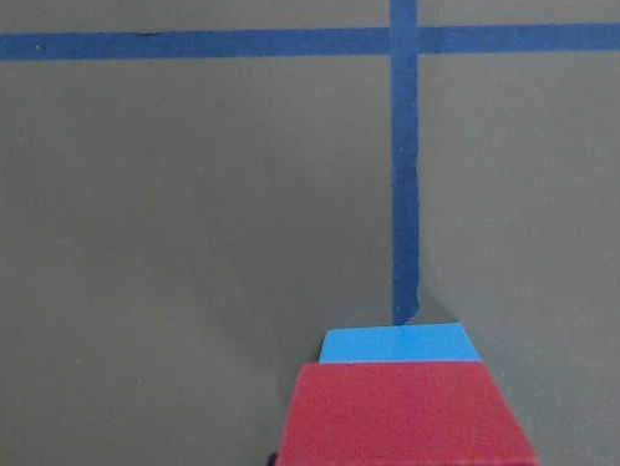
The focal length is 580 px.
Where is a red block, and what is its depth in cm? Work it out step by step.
Location: (407, 414)
Edges: (289, 413), (512, 413)
Apparent size = 512 - 289 = 223 px
Actual size ≈ 5.2 cm
Distance from the camera = focal length × actual size / apparent size = 580 × 5.2 / 223 = 13.5 cm
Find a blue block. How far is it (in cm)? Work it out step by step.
Location: (397, 342)
Edges: (322, 345), (470, 341)
Apparent size = √((470 - 322)² + (345 - 341)²) = 148 px
Actual size ≈ 5.0 cm
Distance from the camera = focal length × actual size / apparent size = 580 × 5.0 / 148 = 19.6 cm
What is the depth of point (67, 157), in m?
0.215
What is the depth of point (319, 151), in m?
0.214
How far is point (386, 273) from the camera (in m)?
0.214
